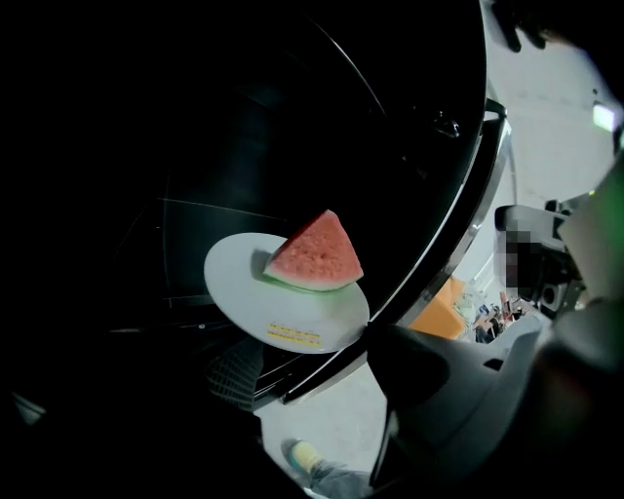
Find the depth of pixel 241,210. I need it in cm. Roughly is fine. Answer: 26
How far into the scene is pixel 183,249, counting from the camera? I need it in cm. Roughly is fine. Answer: 22
What is the distance between pixel 424,298 and pixel 200,231, measured point to point? I need it in cm. Roughly is fine. Answer: 41
